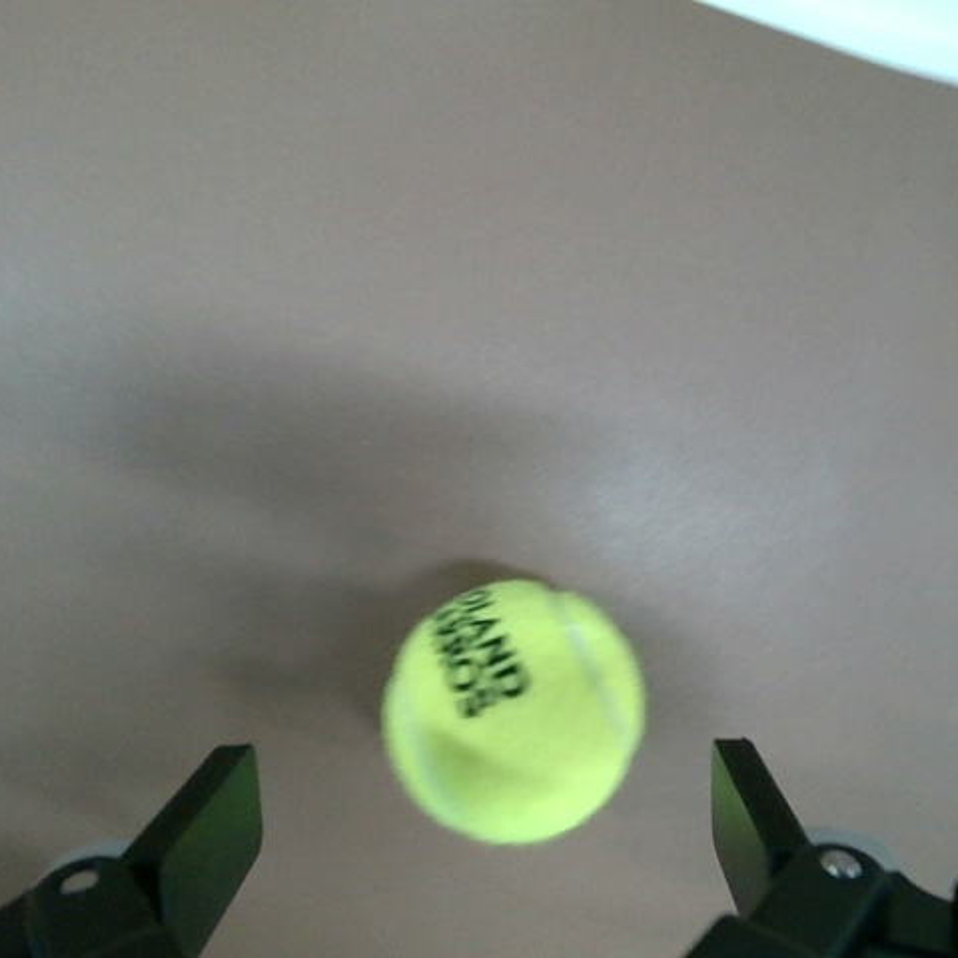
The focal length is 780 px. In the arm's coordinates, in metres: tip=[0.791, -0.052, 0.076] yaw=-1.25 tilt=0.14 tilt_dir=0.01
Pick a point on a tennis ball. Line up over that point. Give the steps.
Tennis ball: pixel (513, 703)
Going straight down, the gripper lands at: (487, 738)
Gap right in the picture ≈ 0.007 m
Gap up in the picture ≈ 0.007 m
Picture right, in the arm's axes = (cos(yaw), sin(yaw)) = (cos(-1.25), sin(-1.25)) = (0.315, -0.949)
Picture up, in the arm's axes = (-sin(yaw), cos(yaw)) = (0.949, 0.315)
Move = gap right * picture right + gap up * picture up = 0.007 * (0.315, -0.949) + 0.007 * (0.949, 0.315) = (0.009, -0.004) m
Goal = tip + move = (0.791, -0.052) + (0.009, -0.004) = (0.800, -0.056) m
Length of the move = sqrt(0.009^2 + (-0.004)^2) = 0.010 m
Lined up already (within 0.02 m)? 0.010 < 0.02, so yes
